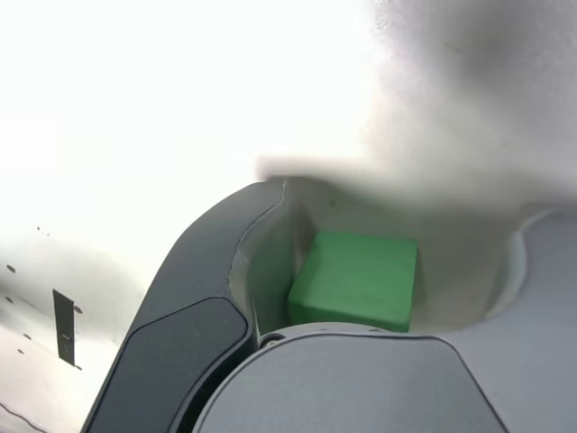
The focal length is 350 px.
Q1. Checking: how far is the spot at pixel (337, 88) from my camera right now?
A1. About 4.5 inches.

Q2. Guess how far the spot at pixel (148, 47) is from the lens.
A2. Around 5.1 inches.

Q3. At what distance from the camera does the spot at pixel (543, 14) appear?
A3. Approximately 3.4 inches.

